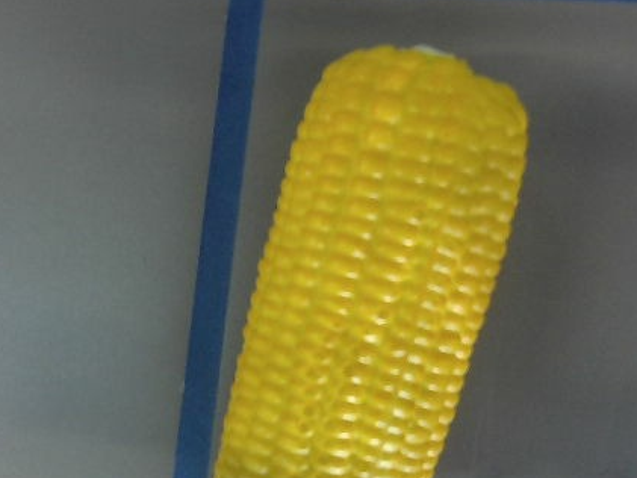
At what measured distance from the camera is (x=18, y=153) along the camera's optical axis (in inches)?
7.96

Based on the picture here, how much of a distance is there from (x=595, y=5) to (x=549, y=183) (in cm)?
4.6

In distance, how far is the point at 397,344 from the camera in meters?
0.141

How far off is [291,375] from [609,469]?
0.297 ft

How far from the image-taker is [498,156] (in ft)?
0.472

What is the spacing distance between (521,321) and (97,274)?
0.384ft

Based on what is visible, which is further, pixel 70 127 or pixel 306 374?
pixel 70 127

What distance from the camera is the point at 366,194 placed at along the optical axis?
0.466ft

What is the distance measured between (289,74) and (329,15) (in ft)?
0.062

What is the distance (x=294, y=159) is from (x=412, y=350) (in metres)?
0.049

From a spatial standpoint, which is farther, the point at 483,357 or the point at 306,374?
the point at 483,357

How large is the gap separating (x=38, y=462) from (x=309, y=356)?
0.107 m

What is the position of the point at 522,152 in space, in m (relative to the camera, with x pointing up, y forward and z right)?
(0.018, 0.151, 0.043)

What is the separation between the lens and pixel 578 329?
181 mm

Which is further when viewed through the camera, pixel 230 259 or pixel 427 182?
pixel 230 259

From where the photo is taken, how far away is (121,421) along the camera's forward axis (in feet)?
0.644

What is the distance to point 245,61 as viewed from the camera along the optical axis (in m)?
0.194

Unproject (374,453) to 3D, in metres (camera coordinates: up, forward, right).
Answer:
(-0.043, 0.140, 0.011)

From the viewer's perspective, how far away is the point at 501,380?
183mm

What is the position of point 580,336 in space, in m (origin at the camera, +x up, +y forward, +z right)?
(-0.025, 0.181, 0.066)

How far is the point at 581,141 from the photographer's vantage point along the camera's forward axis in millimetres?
182
